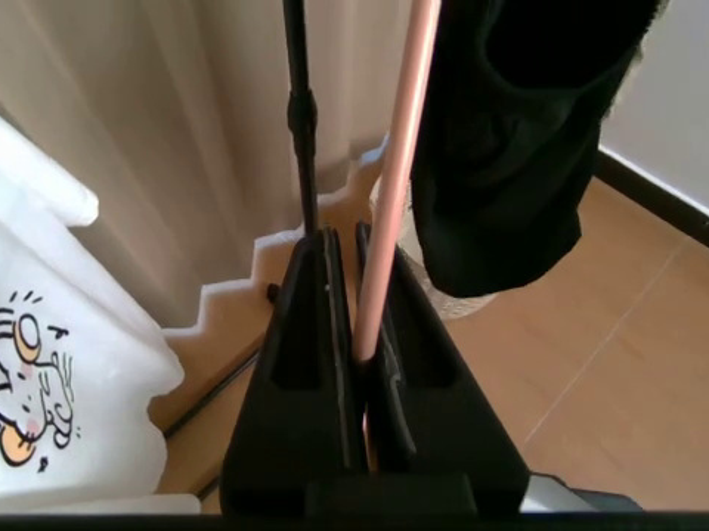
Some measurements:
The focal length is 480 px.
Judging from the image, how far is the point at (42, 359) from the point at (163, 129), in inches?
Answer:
15.9 inches.
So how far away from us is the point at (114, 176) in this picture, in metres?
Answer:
0.726 metres.
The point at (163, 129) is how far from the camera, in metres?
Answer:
0.734 metres.
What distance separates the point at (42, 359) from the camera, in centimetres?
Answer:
49.3 centimetres.
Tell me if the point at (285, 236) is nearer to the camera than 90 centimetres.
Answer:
No.
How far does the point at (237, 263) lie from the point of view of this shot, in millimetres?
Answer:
1164 millimetres.
